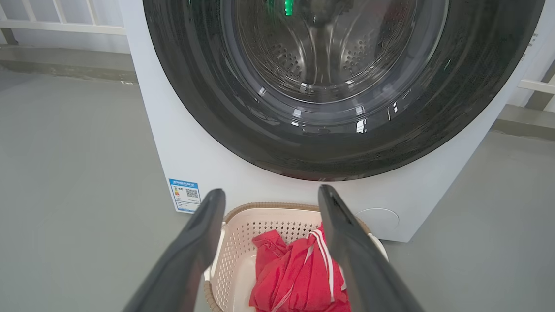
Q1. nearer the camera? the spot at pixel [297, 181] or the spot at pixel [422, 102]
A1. spot at pixel [422, 102]

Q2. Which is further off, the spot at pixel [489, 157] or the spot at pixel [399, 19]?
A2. spot at pixel [489, 157]

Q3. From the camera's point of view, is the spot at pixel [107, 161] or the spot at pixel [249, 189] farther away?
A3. spot at pixel [107, 161]

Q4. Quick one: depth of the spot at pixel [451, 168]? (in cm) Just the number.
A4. 41.2

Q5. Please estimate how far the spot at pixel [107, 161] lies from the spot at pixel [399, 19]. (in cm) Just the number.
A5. 80.1

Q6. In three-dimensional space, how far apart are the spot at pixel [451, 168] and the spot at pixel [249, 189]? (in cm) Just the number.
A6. 37.3

